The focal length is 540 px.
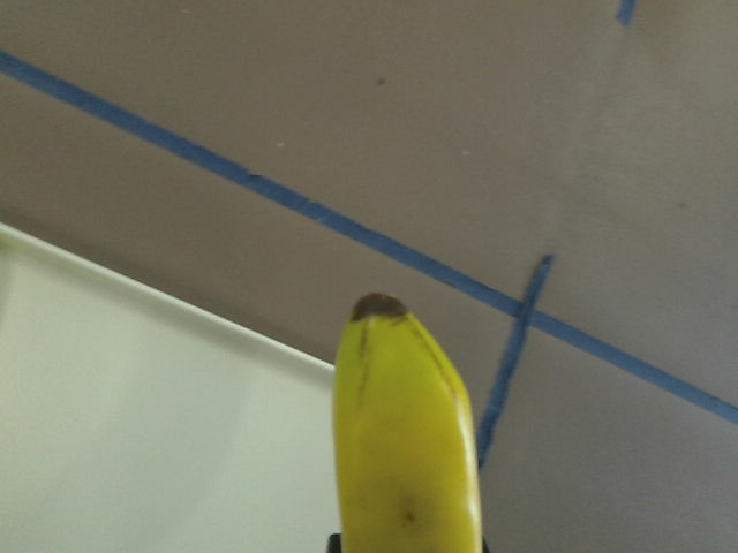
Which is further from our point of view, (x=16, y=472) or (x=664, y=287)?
(x=664, y=287)

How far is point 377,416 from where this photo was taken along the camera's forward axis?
0.124 meters

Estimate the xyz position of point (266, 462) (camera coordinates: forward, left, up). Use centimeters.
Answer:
(26.2, 5.0, -9.0)

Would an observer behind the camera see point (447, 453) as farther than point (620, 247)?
No

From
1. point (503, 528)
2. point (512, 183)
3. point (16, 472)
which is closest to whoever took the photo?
point (16, 472)

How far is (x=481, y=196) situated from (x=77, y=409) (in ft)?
0.769

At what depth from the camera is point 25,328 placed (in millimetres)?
243

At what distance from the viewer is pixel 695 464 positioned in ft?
1.070

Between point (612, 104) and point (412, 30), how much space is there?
137 mm

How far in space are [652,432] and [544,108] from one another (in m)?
0.206

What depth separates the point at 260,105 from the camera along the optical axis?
0.283 meters

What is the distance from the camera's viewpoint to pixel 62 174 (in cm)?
25.6

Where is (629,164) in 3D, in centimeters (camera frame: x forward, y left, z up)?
(33.7, -16.3, 7.3)

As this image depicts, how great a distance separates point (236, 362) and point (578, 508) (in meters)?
0.208

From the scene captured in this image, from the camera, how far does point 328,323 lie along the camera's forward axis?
280 millimetres

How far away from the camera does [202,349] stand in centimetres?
26.1

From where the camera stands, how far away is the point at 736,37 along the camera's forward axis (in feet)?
1.220

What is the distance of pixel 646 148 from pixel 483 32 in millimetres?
127

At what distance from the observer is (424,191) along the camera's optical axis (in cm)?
30.1

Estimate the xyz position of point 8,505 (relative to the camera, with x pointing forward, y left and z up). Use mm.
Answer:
(234, 159, -99)

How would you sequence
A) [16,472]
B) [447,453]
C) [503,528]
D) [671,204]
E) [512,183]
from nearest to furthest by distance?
[447,453]
[16,472]
[503,528]
[512,183]
[671,204]

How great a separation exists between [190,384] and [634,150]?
298 millimetres

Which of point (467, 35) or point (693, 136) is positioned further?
point (693, 136)
